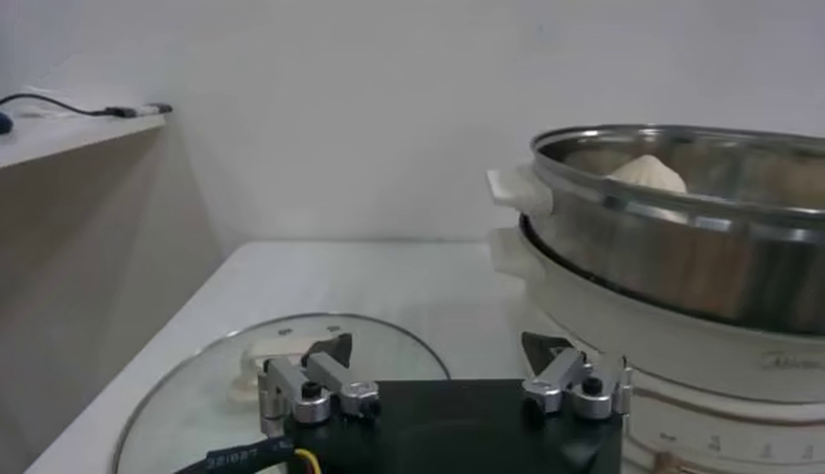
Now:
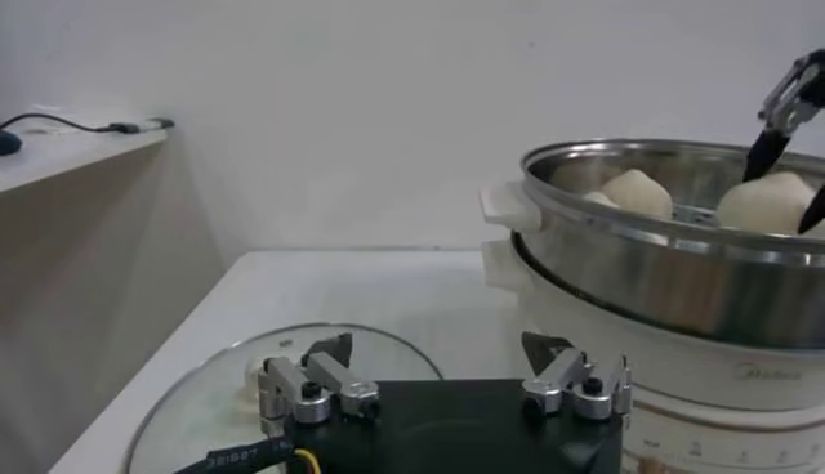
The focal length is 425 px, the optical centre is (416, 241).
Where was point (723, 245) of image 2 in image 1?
[747, 222]
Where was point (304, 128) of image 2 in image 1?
[306, 114]
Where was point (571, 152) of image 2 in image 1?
[582, 138]
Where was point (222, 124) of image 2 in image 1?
[222, 110]
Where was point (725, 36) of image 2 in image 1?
[740, 22]
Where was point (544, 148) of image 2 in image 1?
[555, 132]
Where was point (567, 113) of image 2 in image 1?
[576, 102]
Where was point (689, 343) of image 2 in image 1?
[710, 329]
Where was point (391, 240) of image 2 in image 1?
[393, 231]
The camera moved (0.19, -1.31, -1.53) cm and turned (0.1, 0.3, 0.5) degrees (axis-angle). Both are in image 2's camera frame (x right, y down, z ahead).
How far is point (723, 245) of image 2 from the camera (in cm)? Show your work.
Match in image 1: (747, 222)
Lens distortion: small
Corrected for the turn = (747, 222) rotated by (-0.1, -0.3, -0.5) degrees = (743, 220)
Disparity in y = 220 - 245 = -25 px
Pixels from centre = 220 - 241 = -21 px
Depth = (focal length * move down - pixels from centre * move ahead) / disparity = (425 * (-1.31) - (-21) * (-1.53)) / (-25) = (-556.75 - 32.13) / (-25) = -588.88 / (-25) = 23.6 cm
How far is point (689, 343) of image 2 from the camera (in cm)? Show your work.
Match in image 1: (710, 329)
Lens distortion: small
Corrected for the turn = (710, 329) rotated by (-0.1, -0.3, -0.5) degrees = (708, 327)
Disparity in x = 708 - 689 = 19 px
Pixels from centre = 708 - 416 = 292 px
Depth = (focal length * move right - pixels from centre * move ahead) / disparity = (425 * 0.19 - 292 * (-1.53)) / 19 = (80.75 - (-446.76)) / 19 = 527.51 / 19 = 27.8 cm
